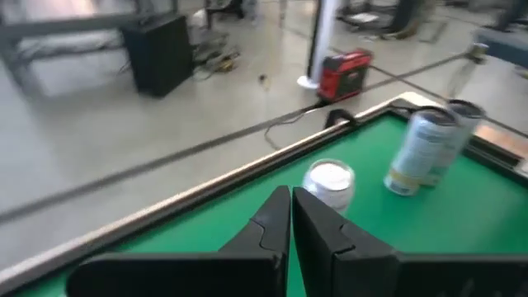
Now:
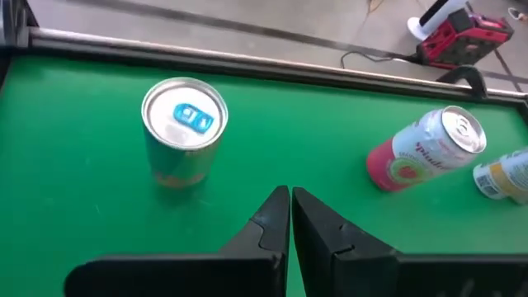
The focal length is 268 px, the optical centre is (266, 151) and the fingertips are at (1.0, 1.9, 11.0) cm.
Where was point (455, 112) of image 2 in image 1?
[322, 163]
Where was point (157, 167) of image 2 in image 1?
out of view
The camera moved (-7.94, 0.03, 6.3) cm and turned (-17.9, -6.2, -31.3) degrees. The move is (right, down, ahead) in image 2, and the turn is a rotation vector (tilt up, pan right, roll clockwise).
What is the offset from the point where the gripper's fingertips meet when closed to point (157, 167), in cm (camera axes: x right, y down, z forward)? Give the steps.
Match in image 1: out of view, so can't triangulate
Depth by eye ≈ 18.8 cm
Right of the camera = (x − centre x) × depth ÷ focal length = (157 − 266) × 18.8 ÷ 268 = -7.6 cm
Down from the camera = (y − centre y) × depth ÷ focal length = (167 − 151) × 18.8 ÷ 268 = 1.1 cm
Offset = (right, down, depth) − fingertips = (-7.6, 1.1, 18.8) − (1.0, 1.9, 11.0) = (-8.6, -0.8, 7.8) cm
Between the fingers? no
